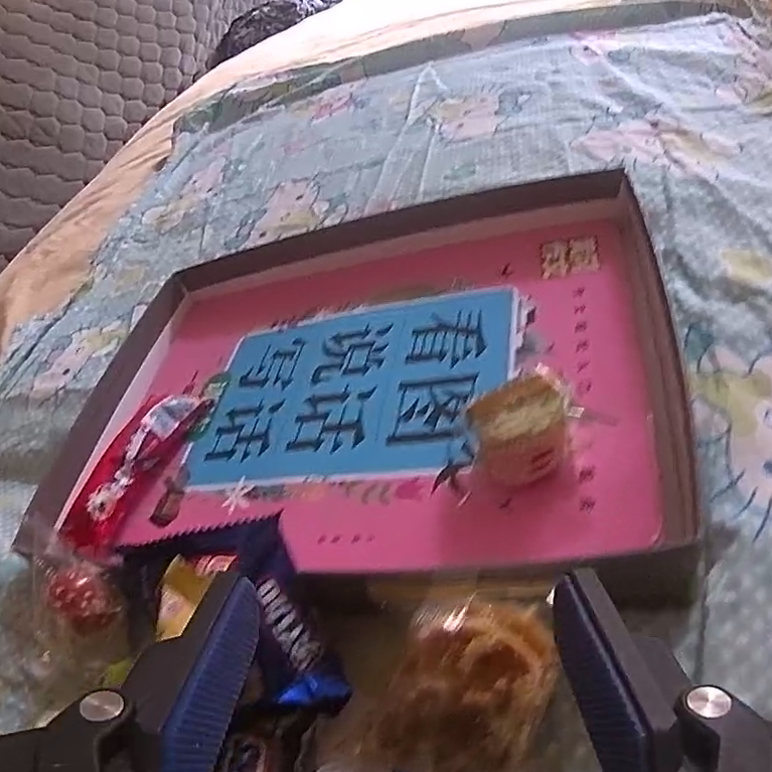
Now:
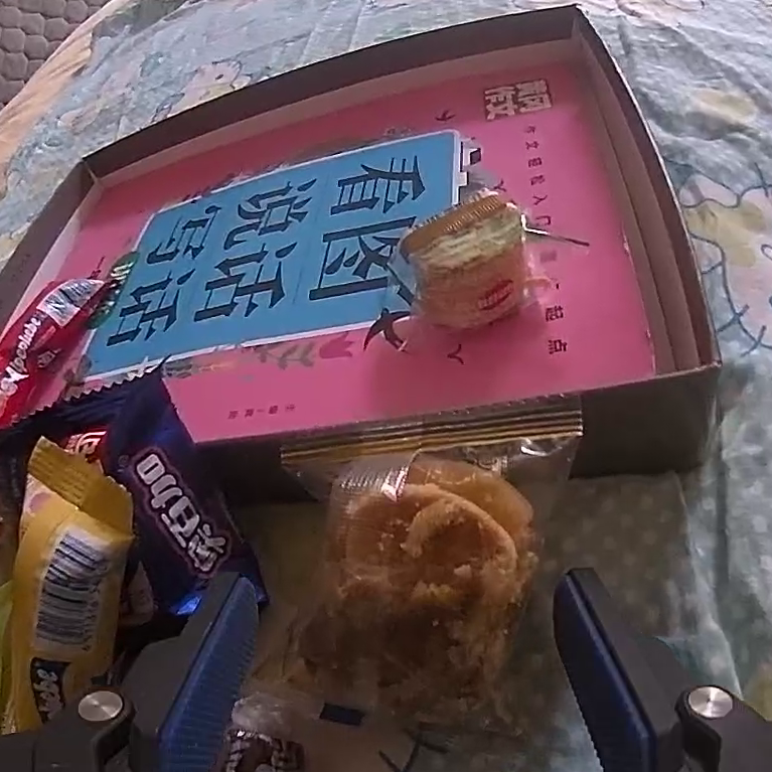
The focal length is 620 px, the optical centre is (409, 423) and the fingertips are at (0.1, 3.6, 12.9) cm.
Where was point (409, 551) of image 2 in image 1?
[462, 669]
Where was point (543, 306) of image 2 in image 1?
[578, 468]
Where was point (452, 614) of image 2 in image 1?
[491, 713]
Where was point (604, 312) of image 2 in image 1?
[626, 475]
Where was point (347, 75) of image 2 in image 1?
[419, 223]
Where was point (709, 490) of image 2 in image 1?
[694, 626]
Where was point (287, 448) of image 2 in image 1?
[373, 582]
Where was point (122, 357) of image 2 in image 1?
[219, 474]
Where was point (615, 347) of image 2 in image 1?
[631, 511]
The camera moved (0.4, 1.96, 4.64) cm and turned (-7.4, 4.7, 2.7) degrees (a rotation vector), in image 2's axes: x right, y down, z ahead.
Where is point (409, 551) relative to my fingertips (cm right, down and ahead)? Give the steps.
Match in image 1: (462, 669)
Lens distortion: too large to triangulate
Estimated depth ≈ 11.6 cm
Right of the camera = (x - centre x) × depth / focal length = (409 - 409) × 11.6 / 620 = 0.0 cm
Down from the camera = (y - centre y) × depth / focal length = (551 - 423) × 11.6 / 620 = 2.4 cm
Offset = (right, down, depth) - fingertips = (0.0, 2.4, 11.6) - (0.1, 3.6, 12.9) = (-0.1, -1.2, -1.3) cm
Between the fingers? maybe
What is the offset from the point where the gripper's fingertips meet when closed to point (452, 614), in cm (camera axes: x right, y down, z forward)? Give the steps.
Match in image 1: (491, 713)
Lens distortion: too large to triangulate
Estimated depth ≈ 11.2 cm
Right of the camera ≈ 0.8 cm
Down from the camera ≈ 3.6 cm
Offset = (right, down, depth) - fingertips = (0.8, 3.6, 11.2) - (0.1, 3.6, 12.9) = (0.7, 0.0, -1.7) cm
Between the fingers? yes
